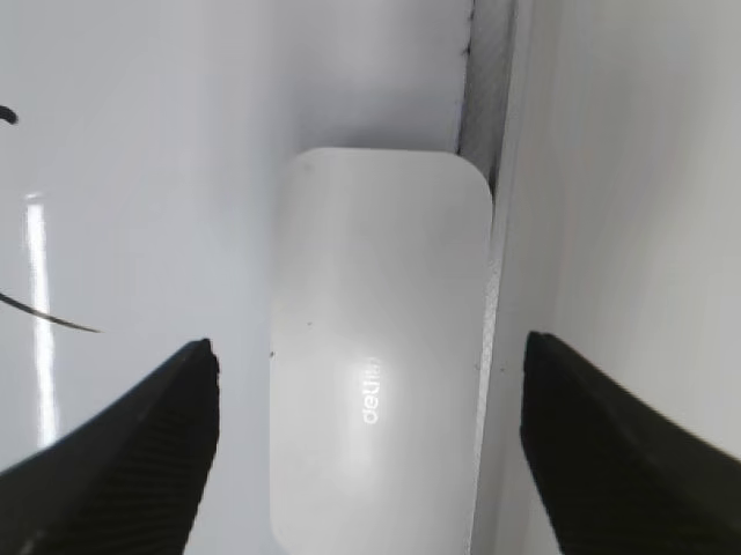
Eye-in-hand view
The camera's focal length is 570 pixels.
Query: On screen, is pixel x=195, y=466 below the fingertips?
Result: Yes
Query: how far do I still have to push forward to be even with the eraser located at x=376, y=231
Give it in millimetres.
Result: 61 millimetres
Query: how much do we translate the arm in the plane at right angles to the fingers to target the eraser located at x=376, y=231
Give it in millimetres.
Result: Right by 4 millimetres, then up by 8 millimetres
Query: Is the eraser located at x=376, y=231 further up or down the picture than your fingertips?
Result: Up
